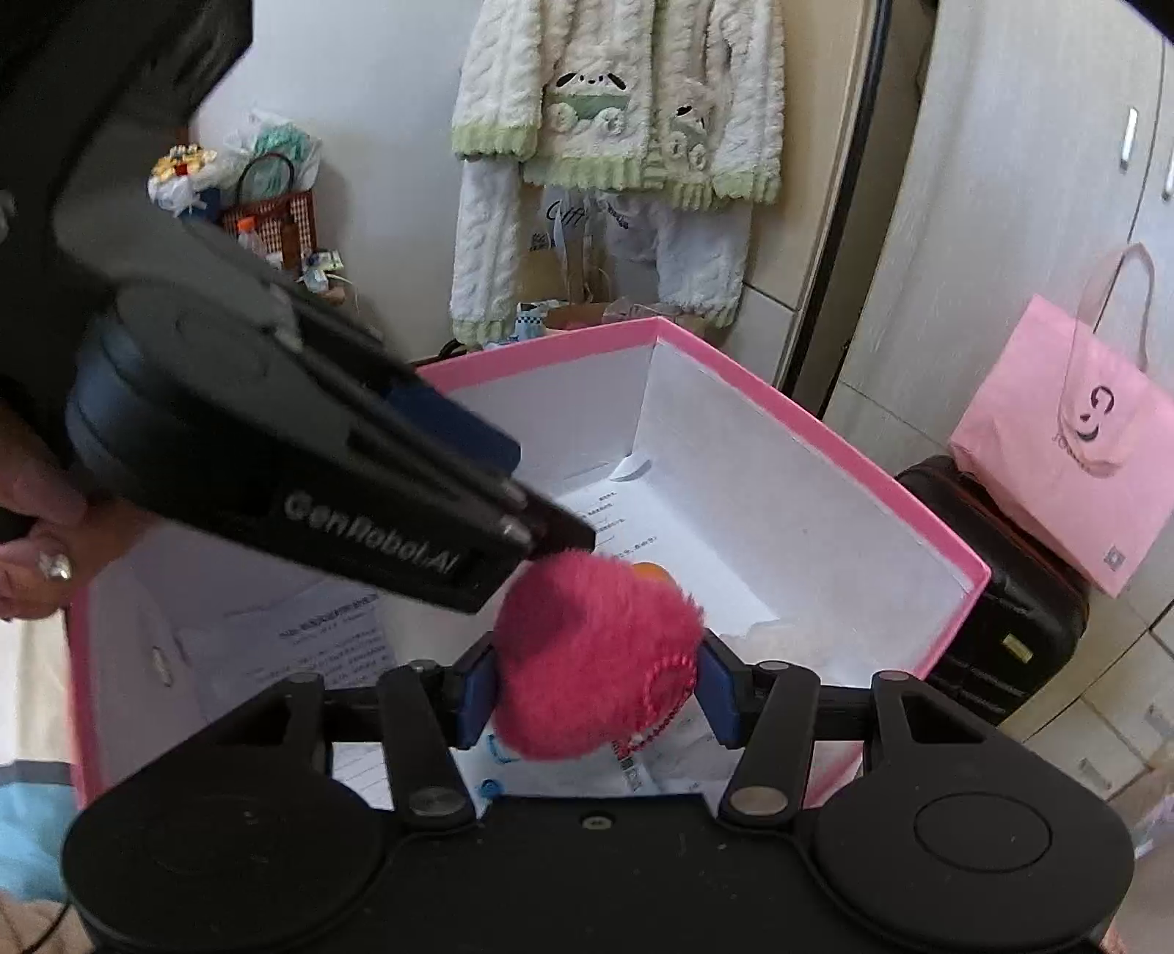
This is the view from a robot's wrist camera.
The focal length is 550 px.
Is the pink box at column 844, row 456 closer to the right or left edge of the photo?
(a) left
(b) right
b
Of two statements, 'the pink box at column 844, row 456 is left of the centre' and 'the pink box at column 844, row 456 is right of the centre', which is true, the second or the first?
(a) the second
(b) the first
a
